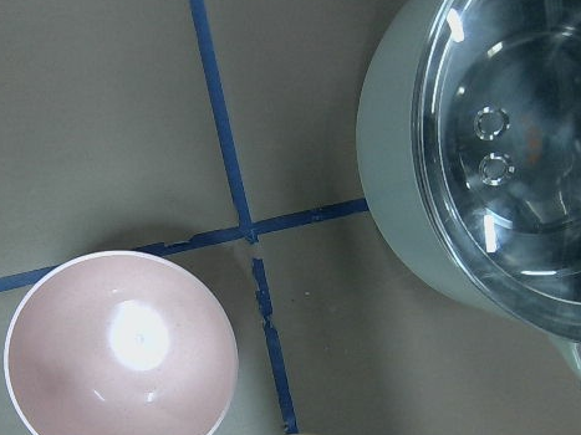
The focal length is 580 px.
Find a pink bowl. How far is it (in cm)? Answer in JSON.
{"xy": [121, 354], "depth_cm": 42.7}
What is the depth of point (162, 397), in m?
0.429
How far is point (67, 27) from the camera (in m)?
0.397
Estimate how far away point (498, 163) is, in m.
0.382
